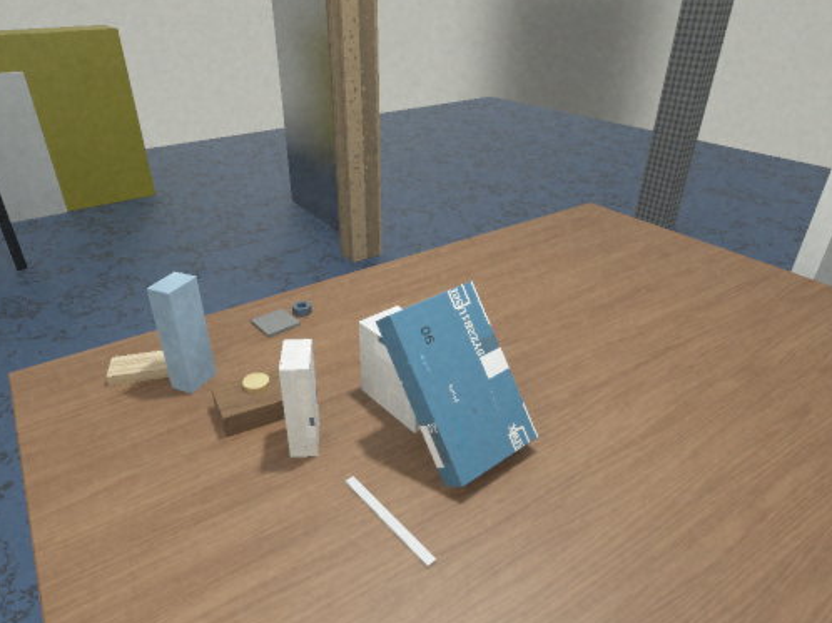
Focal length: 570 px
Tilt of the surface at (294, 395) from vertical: 0 degrees
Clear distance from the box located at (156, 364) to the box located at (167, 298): 18 mm
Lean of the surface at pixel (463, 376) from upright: 38 degrees
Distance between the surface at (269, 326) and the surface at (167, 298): 211 mm
